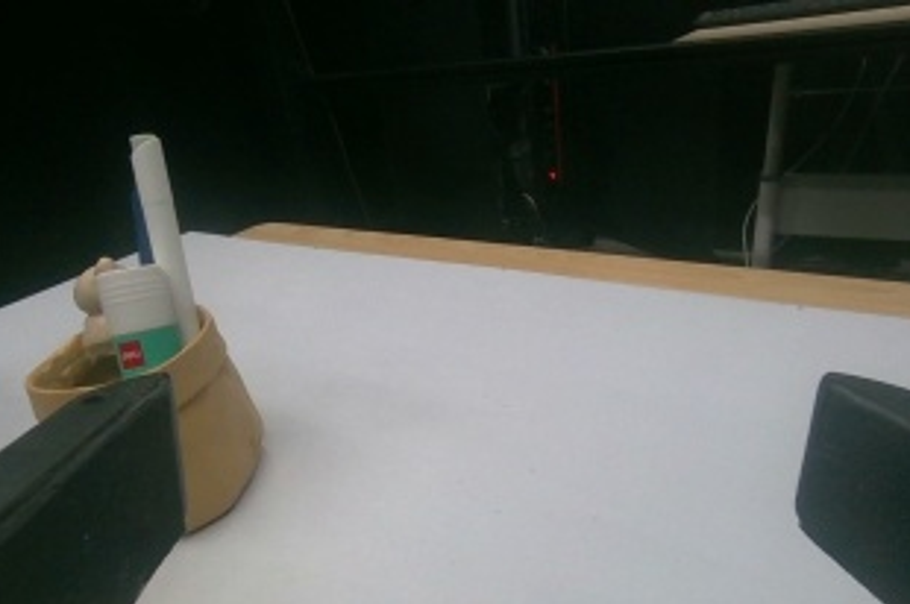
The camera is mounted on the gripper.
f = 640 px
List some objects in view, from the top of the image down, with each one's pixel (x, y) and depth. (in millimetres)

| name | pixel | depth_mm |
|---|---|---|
| white marker | [148, 156] | 262 |
| tan fabric basket | [221, 429] | 266 |

